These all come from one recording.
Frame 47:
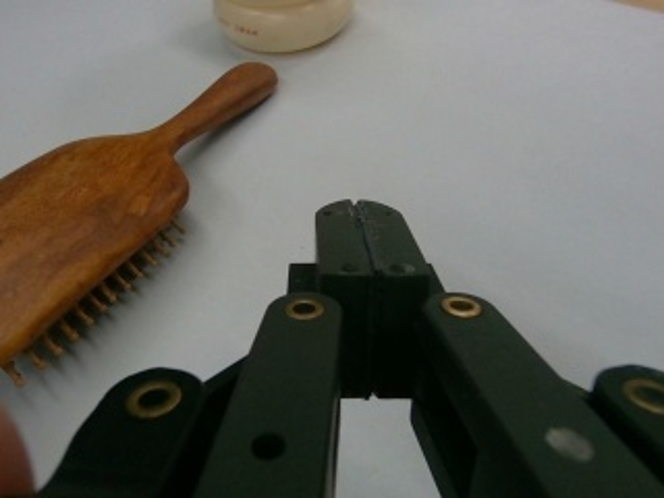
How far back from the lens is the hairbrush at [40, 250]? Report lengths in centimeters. Roughly 18.1 cm
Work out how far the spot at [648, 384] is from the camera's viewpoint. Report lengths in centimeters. Roughly 6.2 cm
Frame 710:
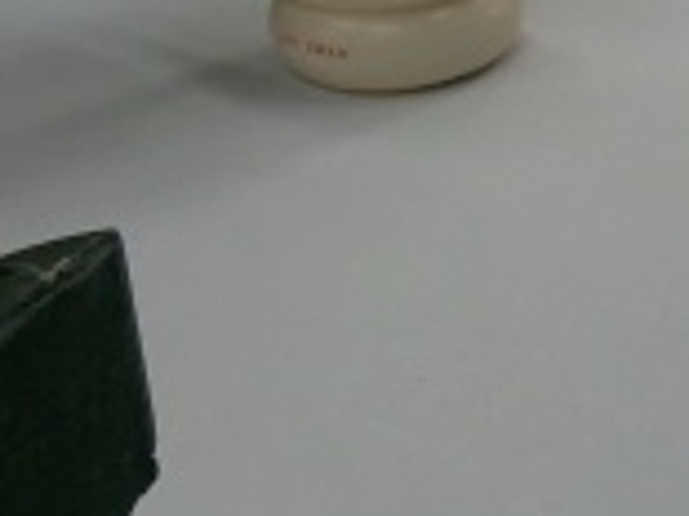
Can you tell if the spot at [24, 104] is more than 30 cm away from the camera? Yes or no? Yes
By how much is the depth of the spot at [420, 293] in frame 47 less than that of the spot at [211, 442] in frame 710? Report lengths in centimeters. 15.0 cm
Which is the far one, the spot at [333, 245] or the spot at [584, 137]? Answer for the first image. The spot at [584, 137]
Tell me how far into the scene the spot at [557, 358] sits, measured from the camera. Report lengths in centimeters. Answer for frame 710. Roughly 23.4 cm
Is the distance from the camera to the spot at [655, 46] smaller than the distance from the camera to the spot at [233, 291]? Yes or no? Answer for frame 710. No
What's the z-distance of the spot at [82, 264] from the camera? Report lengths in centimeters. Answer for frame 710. Roughly 8.6 cm
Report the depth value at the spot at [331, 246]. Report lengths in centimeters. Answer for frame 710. Roughly 29.6 cm
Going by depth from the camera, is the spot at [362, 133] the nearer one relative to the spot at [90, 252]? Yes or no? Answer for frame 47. No
